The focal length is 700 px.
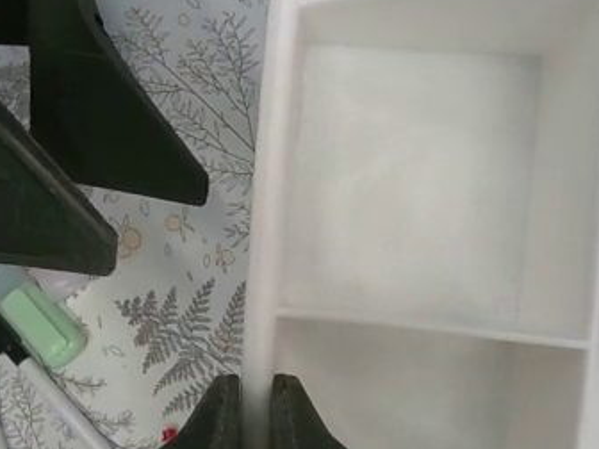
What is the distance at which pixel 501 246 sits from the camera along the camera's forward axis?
0.169 metres

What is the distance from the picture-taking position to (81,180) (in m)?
0.286

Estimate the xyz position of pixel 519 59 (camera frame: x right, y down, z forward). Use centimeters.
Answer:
(5.1, -3.8, 17.0)

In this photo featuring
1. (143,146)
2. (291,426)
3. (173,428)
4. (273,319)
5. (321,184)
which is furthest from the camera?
(173,428)

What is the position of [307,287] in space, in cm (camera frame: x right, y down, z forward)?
(0.2, 1.5, 16.3)

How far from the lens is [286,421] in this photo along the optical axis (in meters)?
0.109

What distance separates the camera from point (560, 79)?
0.537 ft

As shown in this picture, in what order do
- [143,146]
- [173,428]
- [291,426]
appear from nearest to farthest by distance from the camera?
[291,426]
[143,146]
[173,428]

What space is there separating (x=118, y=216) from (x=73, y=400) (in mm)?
102

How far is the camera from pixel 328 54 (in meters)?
0.168

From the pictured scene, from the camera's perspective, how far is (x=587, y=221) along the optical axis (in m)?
0.151

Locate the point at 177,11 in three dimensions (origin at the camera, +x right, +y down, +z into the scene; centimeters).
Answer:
(-6.5, -11.2, 38.2)

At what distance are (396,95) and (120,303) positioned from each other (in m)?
0.242

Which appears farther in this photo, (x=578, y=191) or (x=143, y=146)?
(x=143, y=146)

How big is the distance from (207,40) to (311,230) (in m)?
0.241

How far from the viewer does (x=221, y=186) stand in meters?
0.371

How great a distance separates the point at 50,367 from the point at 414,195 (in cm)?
26.4

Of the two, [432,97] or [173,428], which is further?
[173,428]

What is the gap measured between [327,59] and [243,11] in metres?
0.227

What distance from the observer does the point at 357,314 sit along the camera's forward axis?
6.33 inches

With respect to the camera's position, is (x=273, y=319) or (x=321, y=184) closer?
(x=273, y=319)

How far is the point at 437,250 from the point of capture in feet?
0.552

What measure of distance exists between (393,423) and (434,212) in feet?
0.171
